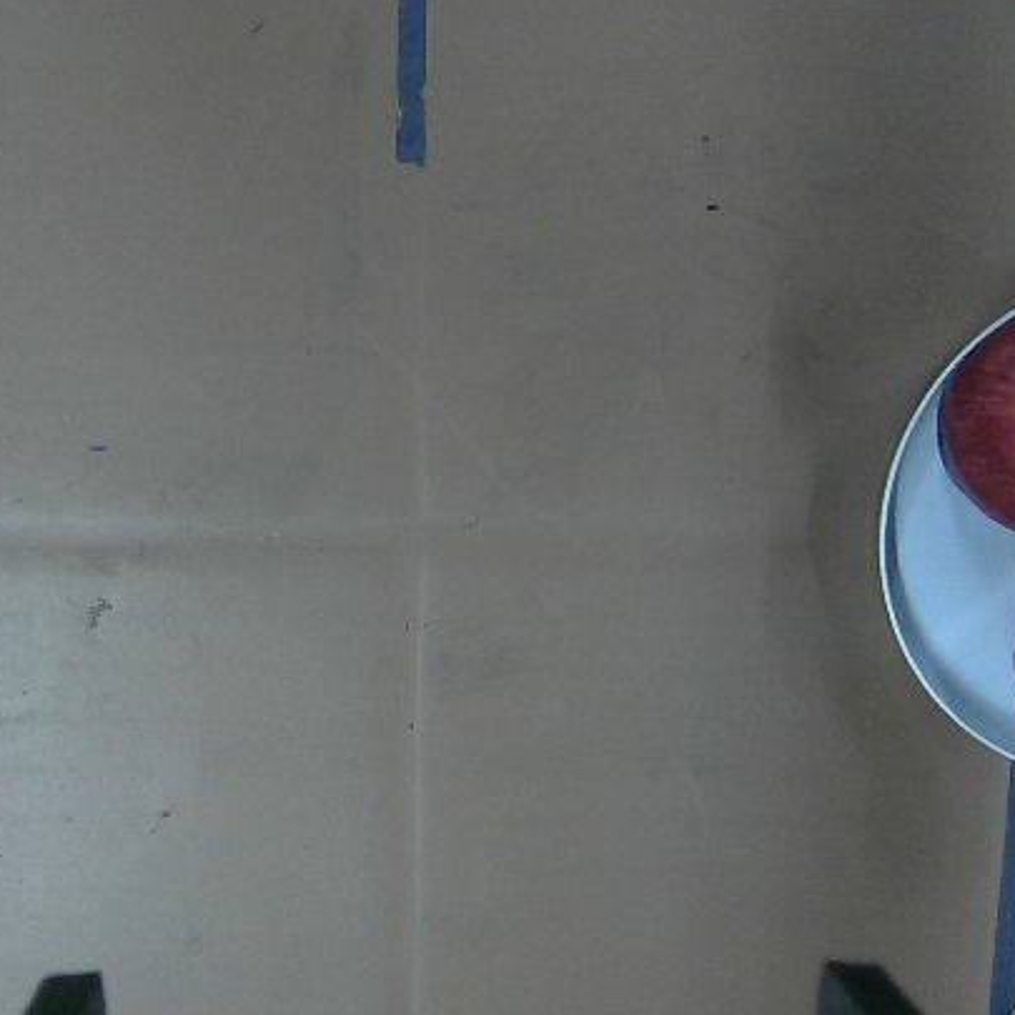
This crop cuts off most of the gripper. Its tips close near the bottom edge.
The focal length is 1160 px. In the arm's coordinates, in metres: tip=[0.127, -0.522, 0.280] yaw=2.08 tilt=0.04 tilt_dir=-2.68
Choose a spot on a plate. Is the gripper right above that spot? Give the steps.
Plate: pixel (961, 575)
Where the gripper would land: (406, 689)
Offset right in the picture ≈ 0.203 m
Offset up in the picture ≈ 0.039 m
Picture right, in the arm's axes = (cos(yaw), sin(yaw)) = (cos(2.08), sin(2.08)) = (-0.487, 0.873)
Picture up, in the arm's axes = (-sin(yaw), cos(yaw)) = (-0.873, -0.487)
Move = offset right × picture right + offset up × picture up = 0.203 × (-0.487, 0.873) + 0.039 × (-0.873, -0.487) = (-0.133, 0.158) m
New position = tip + move = (0.127, -0.522) + (-0.133, 0.158) = (-0.006, -0.364) m
Length of the move = √((-0.133)² + 0.158²) = 0.207 m
Lined up (within 0.02 m)? 0.207 ≥ 0.02, so no
